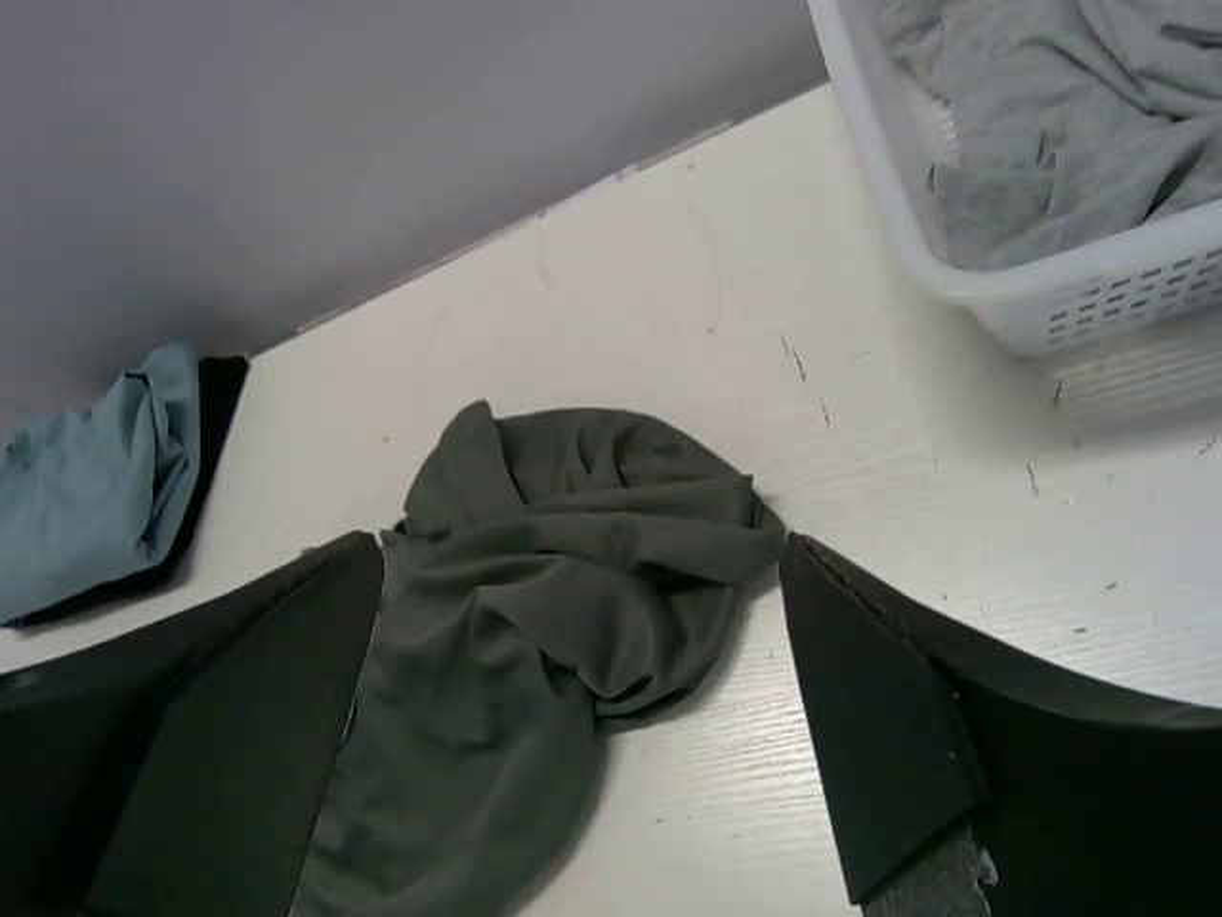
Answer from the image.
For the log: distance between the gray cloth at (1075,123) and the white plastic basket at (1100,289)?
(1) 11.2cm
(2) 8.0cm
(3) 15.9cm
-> 3
